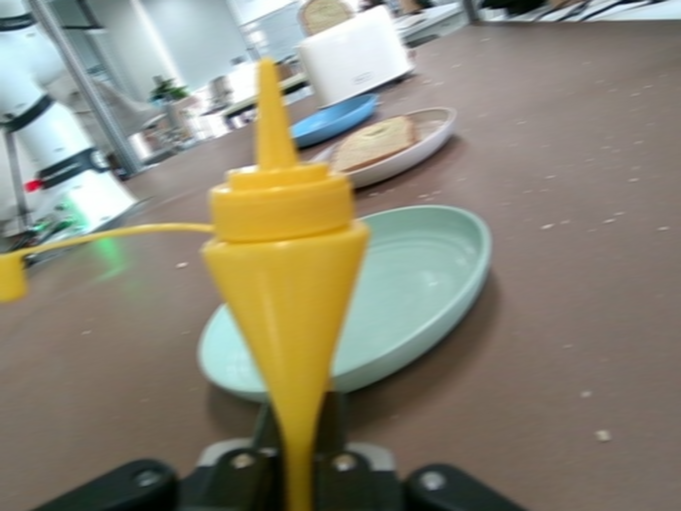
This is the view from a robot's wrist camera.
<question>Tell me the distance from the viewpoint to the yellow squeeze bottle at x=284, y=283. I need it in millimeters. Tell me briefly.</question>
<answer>Roughly 133 millimeters.</answer>
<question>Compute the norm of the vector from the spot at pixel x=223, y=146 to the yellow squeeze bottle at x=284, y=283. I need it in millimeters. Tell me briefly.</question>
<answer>Somewhere around 1377 millimeters.</answer>
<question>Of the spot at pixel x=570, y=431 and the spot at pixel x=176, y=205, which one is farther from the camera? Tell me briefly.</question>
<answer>The spot at pixel x=176, y=205, by depth.</answer>
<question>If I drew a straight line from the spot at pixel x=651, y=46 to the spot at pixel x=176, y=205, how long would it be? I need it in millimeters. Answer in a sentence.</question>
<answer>It's about 769 millimeters.</answer>
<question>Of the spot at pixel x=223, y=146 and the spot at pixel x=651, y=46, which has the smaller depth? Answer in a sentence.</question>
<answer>It looks like the spot at pixel x=651, y=46 is nearer.</answer>
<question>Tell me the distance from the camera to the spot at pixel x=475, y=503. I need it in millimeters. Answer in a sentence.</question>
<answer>The depth is 104 millimeters.</answer>
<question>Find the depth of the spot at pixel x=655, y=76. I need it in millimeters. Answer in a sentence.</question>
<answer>It's about 525 millimeters away.</answer>
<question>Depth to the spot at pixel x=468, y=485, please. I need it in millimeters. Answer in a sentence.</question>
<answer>It's roughly 111 millimeters from the lens.</answer>
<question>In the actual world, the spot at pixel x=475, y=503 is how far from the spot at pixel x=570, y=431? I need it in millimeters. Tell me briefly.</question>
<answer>~125 millimeters</answer>
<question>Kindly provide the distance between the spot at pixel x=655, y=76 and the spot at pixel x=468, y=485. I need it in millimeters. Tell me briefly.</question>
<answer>Estimated: 556 millimeters.</answer>
